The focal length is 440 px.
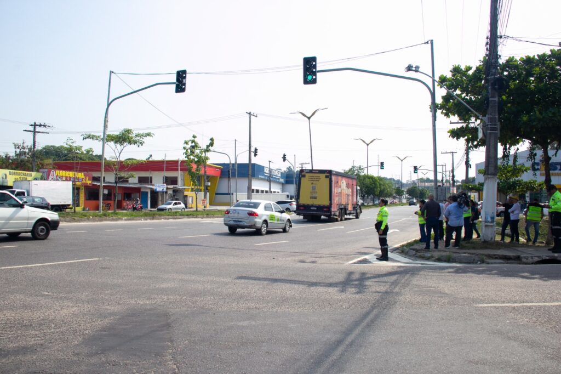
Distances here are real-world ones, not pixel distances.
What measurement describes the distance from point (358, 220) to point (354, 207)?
2.51m

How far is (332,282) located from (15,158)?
6167cm

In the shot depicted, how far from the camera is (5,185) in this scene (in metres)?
43.0

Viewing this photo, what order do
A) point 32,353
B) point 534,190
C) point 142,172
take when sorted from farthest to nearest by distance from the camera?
point 142,172 → point 534,190 → point 32,353

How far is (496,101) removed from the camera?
1391cm

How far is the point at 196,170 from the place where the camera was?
42.0m

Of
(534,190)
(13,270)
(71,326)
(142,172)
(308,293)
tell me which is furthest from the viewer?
(142,172)

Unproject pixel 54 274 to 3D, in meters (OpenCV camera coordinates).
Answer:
(-4.35, 1.68, 8.49)

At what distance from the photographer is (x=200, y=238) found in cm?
1697

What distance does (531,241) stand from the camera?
1697 cm

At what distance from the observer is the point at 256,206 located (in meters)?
19.5

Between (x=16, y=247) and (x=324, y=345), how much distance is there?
11.0 m

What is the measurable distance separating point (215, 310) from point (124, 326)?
1270 mm

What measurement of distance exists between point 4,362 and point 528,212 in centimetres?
1581

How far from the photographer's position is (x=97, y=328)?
526 cm

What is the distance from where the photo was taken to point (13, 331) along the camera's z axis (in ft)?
16.6

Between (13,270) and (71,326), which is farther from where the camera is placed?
(13,270)

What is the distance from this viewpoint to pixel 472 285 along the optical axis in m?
8.12

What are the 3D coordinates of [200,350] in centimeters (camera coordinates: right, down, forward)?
(-83, 169, 456)

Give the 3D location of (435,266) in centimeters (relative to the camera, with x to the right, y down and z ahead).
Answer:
(385, 198, 1095)

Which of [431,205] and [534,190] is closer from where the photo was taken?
[431,205]

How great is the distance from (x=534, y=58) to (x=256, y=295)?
13.3 meters

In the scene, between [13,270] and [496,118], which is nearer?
[13,270]
